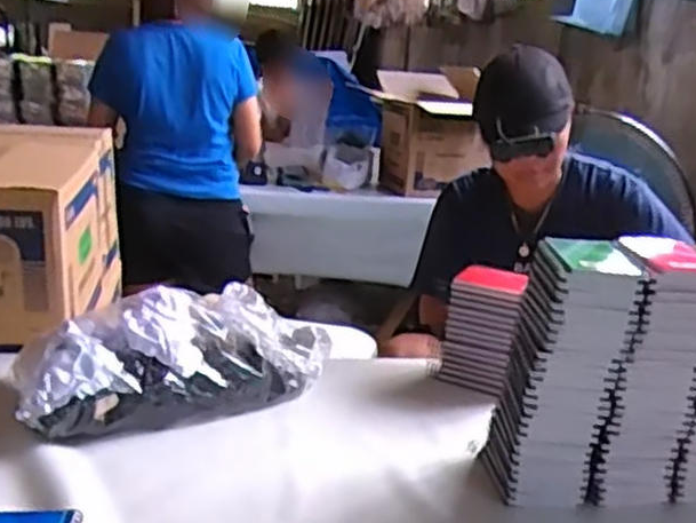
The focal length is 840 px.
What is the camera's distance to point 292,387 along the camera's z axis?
120.7cm

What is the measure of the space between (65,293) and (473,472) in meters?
0.713

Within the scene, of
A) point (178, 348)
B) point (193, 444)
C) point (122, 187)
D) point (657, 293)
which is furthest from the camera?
point (122, 187)

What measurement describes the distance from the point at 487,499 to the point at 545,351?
0.190 metres

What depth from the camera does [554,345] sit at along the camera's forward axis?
913 millimetres

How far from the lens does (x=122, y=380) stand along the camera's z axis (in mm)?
1073

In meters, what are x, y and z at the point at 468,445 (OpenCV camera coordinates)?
(0.159, 0.244, 1.089)

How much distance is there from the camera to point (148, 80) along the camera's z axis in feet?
8.192

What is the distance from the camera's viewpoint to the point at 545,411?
933mm

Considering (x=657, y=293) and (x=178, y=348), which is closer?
(x=657, y=293)

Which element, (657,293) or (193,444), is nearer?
(657,293)

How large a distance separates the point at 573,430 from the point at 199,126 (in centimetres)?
187.2

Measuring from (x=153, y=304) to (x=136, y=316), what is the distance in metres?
0.031

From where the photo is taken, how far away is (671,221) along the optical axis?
156.0 cm

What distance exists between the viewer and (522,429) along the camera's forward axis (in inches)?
37.01

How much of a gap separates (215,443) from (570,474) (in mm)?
430

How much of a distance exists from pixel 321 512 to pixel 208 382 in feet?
0.969

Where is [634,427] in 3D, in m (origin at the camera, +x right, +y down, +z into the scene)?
(0.331, 0.191, 0.948)

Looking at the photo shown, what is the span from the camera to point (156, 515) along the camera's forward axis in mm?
880

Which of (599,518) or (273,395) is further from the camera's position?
(273,395)

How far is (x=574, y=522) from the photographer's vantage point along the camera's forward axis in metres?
0.946

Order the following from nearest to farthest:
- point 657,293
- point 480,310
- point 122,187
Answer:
point 657,293 → point 480,310 → point 122,187

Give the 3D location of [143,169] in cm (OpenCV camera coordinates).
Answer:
(-62.2, -27.2, 261.3)
